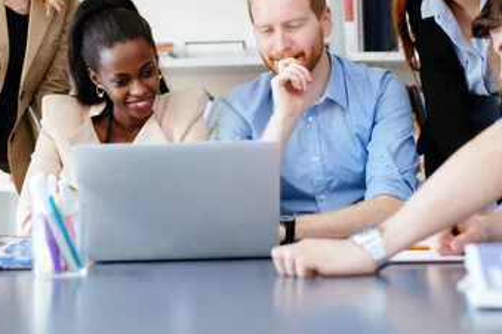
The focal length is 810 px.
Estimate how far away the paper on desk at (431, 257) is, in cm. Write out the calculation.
Opposite edges: (392, 257), (464, 257)
Actual size ≈ 10.1 cm
Apparent size = 464 − 392 = 72 px
Distance from the camera = focal length × actual size ÷ apparent size = 810 × 10.1 ÷ 72 = 113.6 cm
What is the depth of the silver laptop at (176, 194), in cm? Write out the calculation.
Opposite edges: (80, 205), (279, 198)
Actual size ≈ 27.7 cm
Apparent size = √((279 − 80)² + (205 − 198)²) = 199 px
Distance from the camera = focal length × actual size ÷ apparent size = 810 × 27.7 ÷ 199 = 112.7 cm
